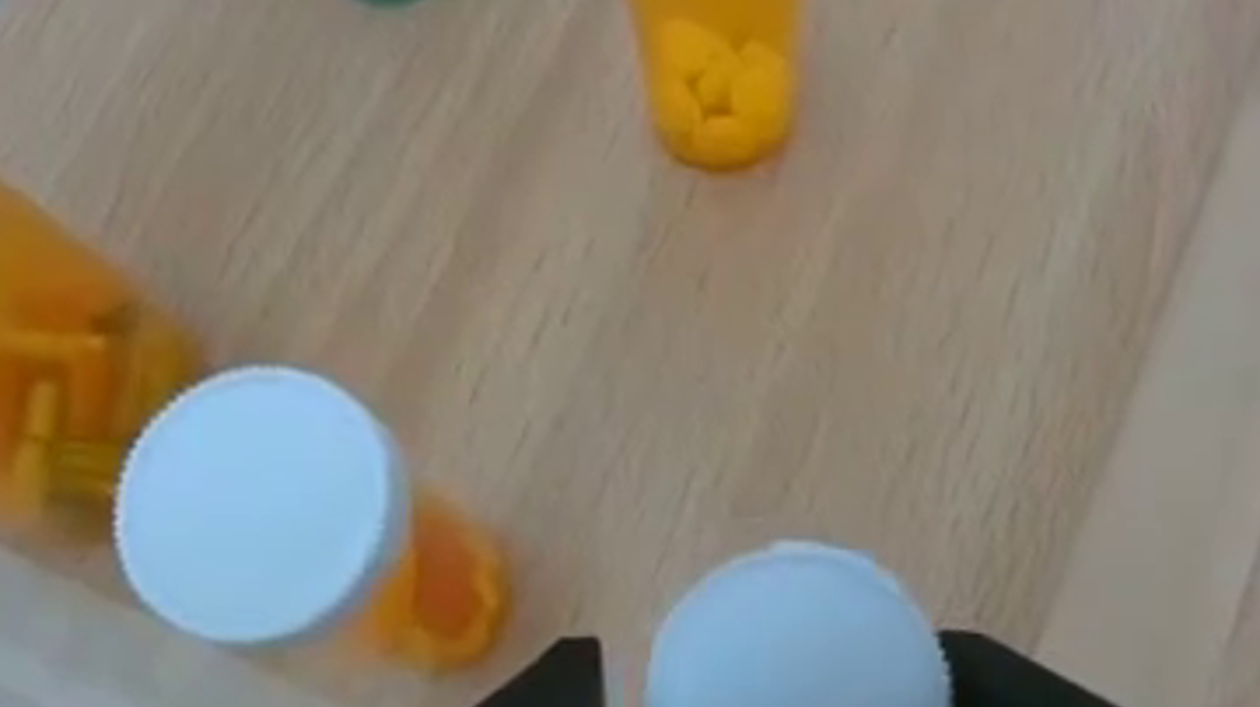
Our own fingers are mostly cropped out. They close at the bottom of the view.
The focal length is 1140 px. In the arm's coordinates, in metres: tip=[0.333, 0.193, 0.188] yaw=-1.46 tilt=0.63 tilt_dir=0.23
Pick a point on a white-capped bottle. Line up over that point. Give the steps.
White-capped bottle: pixel (796, 694)
Going straight down, the gripper lands at: (767, 688)
Error right in the picture ≈ 0.003 m
Error up in the picture ≈ -0.003 m
Picture right, in the arm's axes = (cos(yaw), sin(yaw)) = (cos(-1.46), sin(-1.46)) = (0.111, -0.994)
Picture up, in the arm's axes = (-sin(yaw), cos(yaw)) = (0.994, 0.111)
Move = error right × picture right + error up × picture up = 0.003 × (0.111, -0.994) + (-0.003) × (0.994, 0.111) = (-0.003, -0.003) m
Goal = tip + move = (0.333, 0.193) + (-0.003, -0.003) = (0.330, 0.190) m
Length of the move = √((-0.003)² + (-0.003)²) = 0.004 m
Lined up already (within 0.02 m)? 0.004 < 0.02, so yes
